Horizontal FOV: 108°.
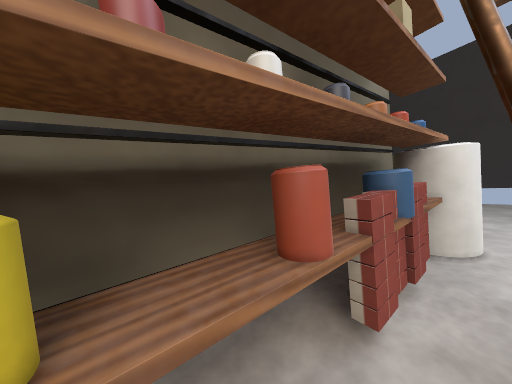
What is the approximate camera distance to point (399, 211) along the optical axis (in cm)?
95.3

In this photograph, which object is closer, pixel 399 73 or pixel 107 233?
pixel 107 233

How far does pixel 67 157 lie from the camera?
622 mm

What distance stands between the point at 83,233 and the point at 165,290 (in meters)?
0.424

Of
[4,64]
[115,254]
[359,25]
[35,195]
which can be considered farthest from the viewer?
[359,25]

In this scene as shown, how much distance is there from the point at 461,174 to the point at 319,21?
4.978 feet

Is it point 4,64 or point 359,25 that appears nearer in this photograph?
point 4,64

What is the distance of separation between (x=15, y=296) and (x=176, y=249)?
575 mm

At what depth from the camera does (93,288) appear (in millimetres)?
656

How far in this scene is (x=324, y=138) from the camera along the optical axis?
1046 mm

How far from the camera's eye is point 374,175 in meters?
1.001

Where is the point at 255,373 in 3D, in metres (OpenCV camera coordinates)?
(-0.002, 0.706, 0.721)

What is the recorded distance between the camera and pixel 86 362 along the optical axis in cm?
28.2

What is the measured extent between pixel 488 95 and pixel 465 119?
2.110ft

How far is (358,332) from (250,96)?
1094 mm

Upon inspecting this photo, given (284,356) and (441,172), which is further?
(441,172)

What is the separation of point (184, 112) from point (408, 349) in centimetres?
122.1

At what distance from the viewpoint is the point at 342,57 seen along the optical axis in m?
1.133

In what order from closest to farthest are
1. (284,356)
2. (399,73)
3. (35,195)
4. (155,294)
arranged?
(155,294)
(35,195)
(284,356)
(399,73)

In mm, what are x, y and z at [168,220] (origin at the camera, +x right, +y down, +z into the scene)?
(-378, 123, 802)

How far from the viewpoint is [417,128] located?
1.090 m

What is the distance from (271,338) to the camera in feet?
2.869

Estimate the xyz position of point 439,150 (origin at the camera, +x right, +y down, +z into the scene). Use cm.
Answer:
(141.8, -32.1, 143.3)
